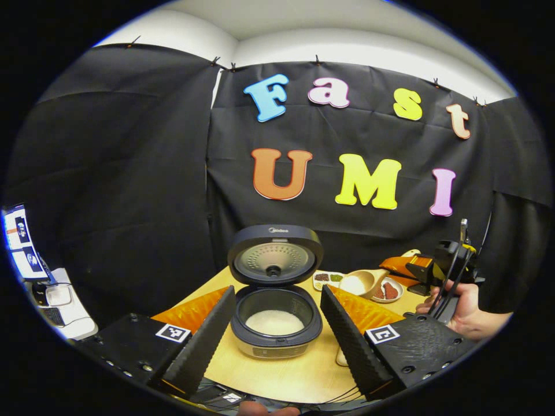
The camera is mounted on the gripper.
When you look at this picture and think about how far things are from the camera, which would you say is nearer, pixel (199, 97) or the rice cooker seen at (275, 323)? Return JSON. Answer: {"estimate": "rice cooker seen at (275, 323)"}
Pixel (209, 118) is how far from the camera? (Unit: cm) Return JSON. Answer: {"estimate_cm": 88.8}
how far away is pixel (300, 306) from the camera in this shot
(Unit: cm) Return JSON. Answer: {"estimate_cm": 44.6}
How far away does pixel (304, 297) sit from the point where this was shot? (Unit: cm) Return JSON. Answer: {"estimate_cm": 44.3}
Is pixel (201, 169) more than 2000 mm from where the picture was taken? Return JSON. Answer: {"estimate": false}
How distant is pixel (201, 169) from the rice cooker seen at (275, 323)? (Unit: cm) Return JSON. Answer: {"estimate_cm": 88.8}
